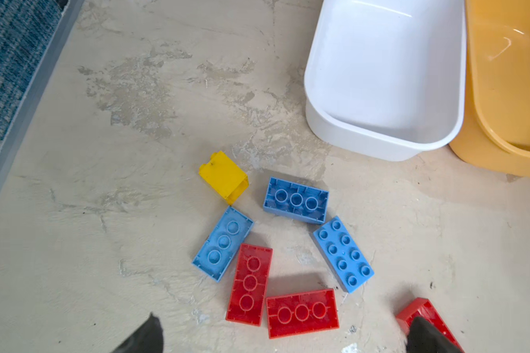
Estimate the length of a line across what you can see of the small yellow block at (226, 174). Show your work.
Physical span ≈ 3.1 cm
Edge pixels: (213, 188), (236, 165)
Apparent span = √((236 - 213)² + (188 - 165)²) = 33 px
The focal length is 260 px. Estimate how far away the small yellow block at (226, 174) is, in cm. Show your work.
Depth = focal length × physical span / apparent span = 260 × 3.1 / 33 = 24.4 cm
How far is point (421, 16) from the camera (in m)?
0.36
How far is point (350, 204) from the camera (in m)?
0.30
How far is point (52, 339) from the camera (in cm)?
23.9
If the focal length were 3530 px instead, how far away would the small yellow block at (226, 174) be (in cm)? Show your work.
Depth = focal length × physical span / apparent span = 3530 × 3.1 / 33 = 331.6 cm
